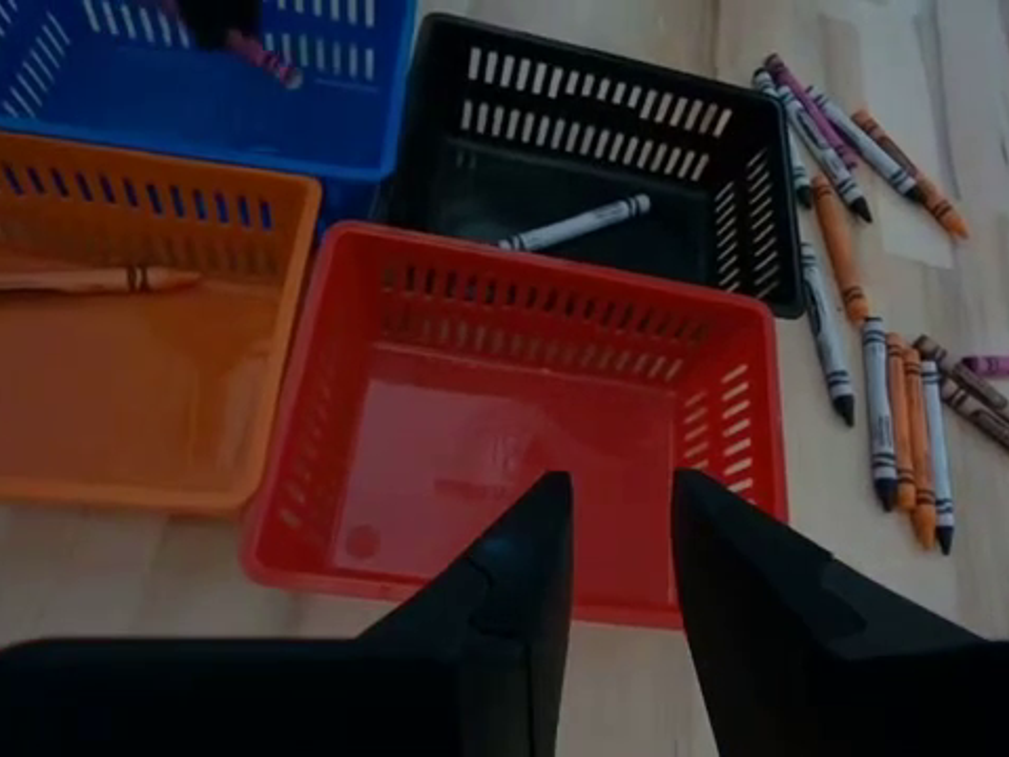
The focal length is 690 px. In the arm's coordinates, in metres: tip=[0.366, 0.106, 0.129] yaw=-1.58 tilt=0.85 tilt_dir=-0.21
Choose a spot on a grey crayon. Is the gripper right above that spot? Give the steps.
Grey crayon: pixel (873, 329)
Going straight down, the gripper lands at: (497, 619)
Gap right in the picture ≈ 0.167 m
Gap up in the picture ≈ 0.131 m
Picture right, in the arm's axes = (cos(yaw), sin(yaw)) = (cos(-1.58), sin(-1.58)) = (-0.009, -1.000)
Picture up, in the arm's axes = (-sin(yaw), cos(yaw)) = (1.000, -0.009)
Move = gap right × picture right + gap up × picture up = 0.167 × (-0.009, -1.000) + 0.131 × (1.000, -0.009) = (0.129, -0.168) m
Target = tip + move = (0.366, 0.106) + (0.129, -0.168) = (0.495, -0.062) m
Distance to move = √(0.129² + (-0.168)²) = 0.212 m
Lined up (within 0.02 m)? 0.212 ≥ 0.02, so no
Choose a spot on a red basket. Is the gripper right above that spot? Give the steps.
Red basket: pixel (495, 366)
Going straight down, the gripper lands at: (497, 619)
Gap right in the picture ≈ -0.005 m
Gap up in the picture ≈ 0.093 m
Picture right, in the arm's axes = (cos(yaw), sin(yaw)) = (cos(-1.58), sin(-1.58)) = (-0.009, -1.000)
Picture up, in the arm's axes = (-sin(yaw), cos(yaw)) = (1.000, -0.009)
Move = gap right × picture right + gap up × picture up = -0.005 × (-0.009, -1.000) + 0.093 × (1.000, -0.009) = (0.093, 0.004) m
Target = tip + move = (0.366, 0.106) + (0.093, 0.004) = (0.459, 0.110) m
Distance to move = √(0.093² + 0.004²) = 0.093 m
Lined up (within 0.02 m)? 0.093 ≥ 0.02, so no
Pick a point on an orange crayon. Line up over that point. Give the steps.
Orange crayon: pixel (827, 202)
Going straight down, the gripper lands at: (497, 619)
Gap right in the picture ≈ 0.156 m
Gap up in the picture ≈ 0.202 m
Picture right, in the arm's axes = (cos(yaw), sin(yaw)) = (cos(-1.58), sin(-1.58)) = (-0.009, -1.000)
Picture up, in the arm's axes = (-sin(yaw), cos(yaw)) = (1.000, -0.009)
Move = gap right × picture right + gap up × picture up = 0.156 × (-0.009, -1.000) + 0.202 × (1.000, -0.009) = (0.201, -0.158) m
Target = tip + move = (0.366, 0.106) + (0.201, -0.158) = (0.567, -0.052) m
Distance to move = √(0.201² + (-0.158)²) = 0.256 m
Lined up to begin with (within 0.02 m)? 0.256 ≥ 0.02, so no
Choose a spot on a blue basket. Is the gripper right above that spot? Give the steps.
Blue basket: pixel (74, 70)
Going straight down, the gripper lands at: (497, 619)
Gap right in the picture ≈ -0.185 m
Gap up in the picture ≈ 0.207 m
Picture right, in the arm's axes = (cos(yaw), sin(yaw)) = (cos(-1.58), sin(-1.58)) = (-0.009, -1.000)
Picture up, in the arm's axes = (-sin(yaw), cos(yaw)) = (1.000, -0.009)
Move = gap right × picture right + gap up × picture up = -0.185 × (-0.009, -1.000) + 0.207 × (1.000, -0.009) = (0.209, 0.183) m
Target = tip + move = (0.366, 0.106) + (0.209, 0.183) = (0.575, 0.289) m
Distance to move = √(0.209² + 0.183²) = 0.278 m
Lined up (within 0.02 m)? 0.278 ≥ 0.02, so no
